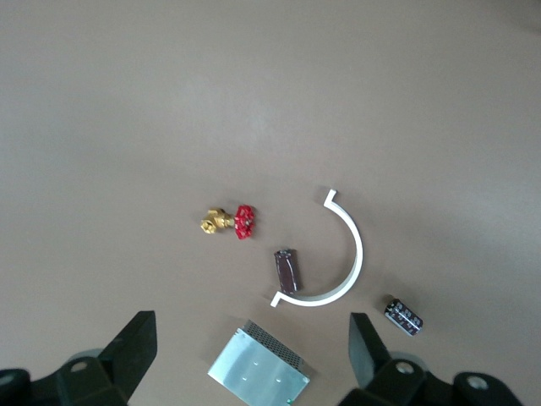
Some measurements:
how much to nudge the hand left or right for the white curved bracket at (319, 299) 79 mm right
Work out how the tool tip must move in its own frame to touch the red valve at (245, 215). 30 mm left; 22 mm up; 315 mm forward
fingertips—the grey metal box at (256, 367) distance? around 378 mm
With 100 mm more along my pointing direction, would I still be short of the white curved bracket at (319, 299)? Reply YES or NO. YES
